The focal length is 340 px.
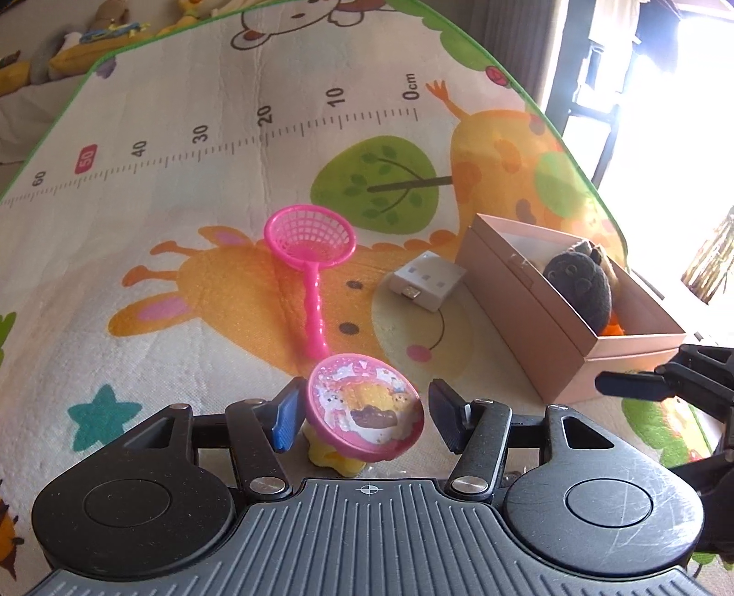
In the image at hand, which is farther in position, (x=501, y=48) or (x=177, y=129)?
(x=501, y=48)

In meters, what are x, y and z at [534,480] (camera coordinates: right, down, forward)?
(0.035, 0.037, 0.058)

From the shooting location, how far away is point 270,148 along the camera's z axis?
41.4cm

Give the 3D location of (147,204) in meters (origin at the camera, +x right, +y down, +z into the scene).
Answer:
(-0.286, -0.128, 0.367)

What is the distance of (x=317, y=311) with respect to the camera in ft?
0.791

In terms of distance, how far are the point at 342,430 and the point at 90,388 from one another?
15.1 centimetres

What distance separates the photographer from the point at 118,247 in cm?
28.0

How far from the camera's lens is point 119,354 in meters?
0.168

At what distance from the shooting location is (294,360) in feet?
0.703

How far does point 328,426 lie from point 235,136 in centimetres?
43.9

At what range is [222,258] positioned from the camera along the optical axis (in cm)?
27.9

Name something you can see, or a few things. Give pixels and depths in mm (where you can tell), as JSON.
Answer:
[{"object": "white USB adapter", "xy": [427, 278], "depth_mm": 304}, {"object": "play mat", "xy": [219, 114], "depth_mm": 412}, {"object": "pink glitter-topped toy", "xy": [364, 407], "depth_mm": 122}, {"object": "pink toy net", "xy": [310, 239]}]

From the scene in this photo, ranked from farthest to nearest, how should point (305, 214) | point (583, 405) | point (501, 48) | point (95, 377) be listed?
1. point (501, 48)
2. point (305, 214)
3. point (583, 405)
4. point (95, 377)

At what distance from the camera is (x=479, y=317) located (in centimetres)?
30.3

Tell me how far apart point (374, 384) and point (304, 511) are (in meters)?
0.082

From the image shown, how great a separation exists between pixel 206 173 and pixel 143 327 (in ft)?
0.958

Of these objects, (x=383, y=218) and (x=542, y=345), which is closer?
(x=542, y=345)

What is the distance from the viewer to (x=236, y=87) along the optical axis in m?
0.408
